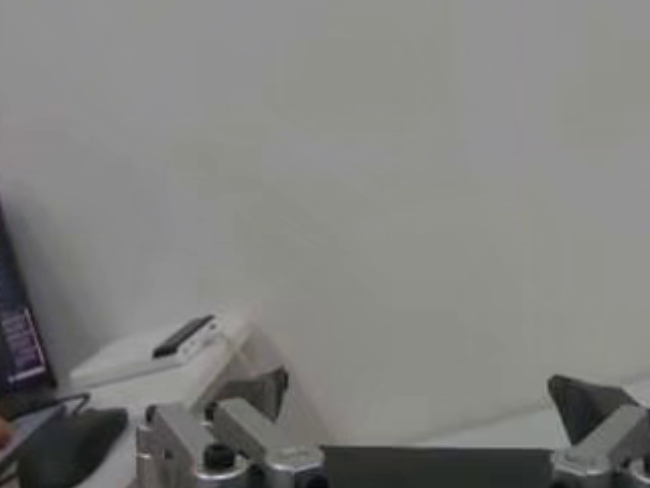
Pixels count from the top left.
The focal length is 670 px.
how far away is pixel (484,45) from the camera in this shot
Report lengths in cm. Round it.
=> 64cm
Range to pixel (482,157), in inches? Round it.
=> 26in
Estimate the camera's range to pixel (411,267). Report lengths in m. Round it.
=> 0.73m
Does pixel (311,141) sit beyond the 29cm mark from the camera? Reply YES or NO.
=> YES
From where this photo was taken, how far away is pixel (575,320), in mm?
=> 691mm
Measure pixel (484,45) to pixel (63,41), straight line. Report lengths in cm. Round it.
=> 46cm
